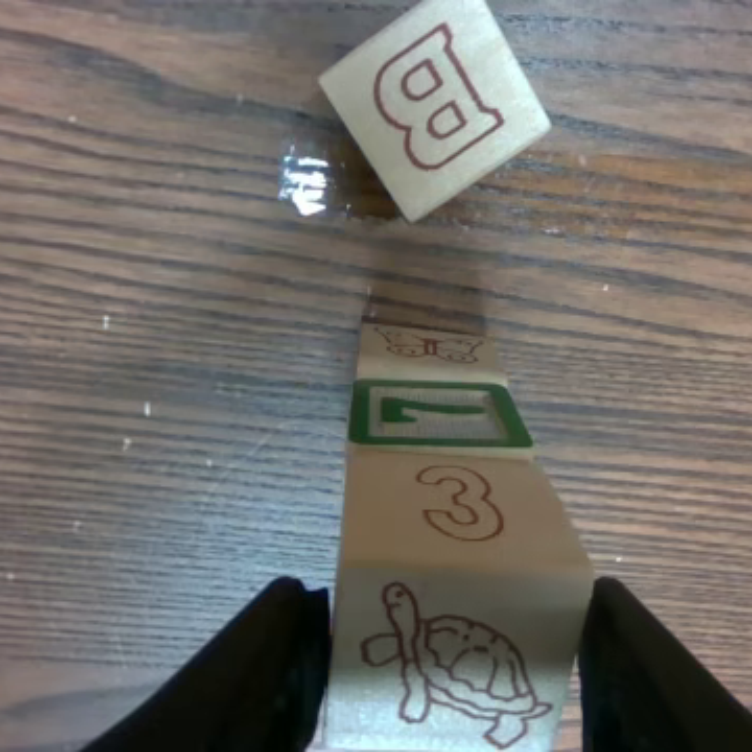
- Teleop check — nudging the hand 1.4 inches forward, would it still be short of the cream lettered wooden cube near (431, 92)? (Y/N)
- Y
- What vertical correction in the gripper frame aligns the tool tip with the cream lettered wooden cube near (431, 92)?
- up by 2.6 inches
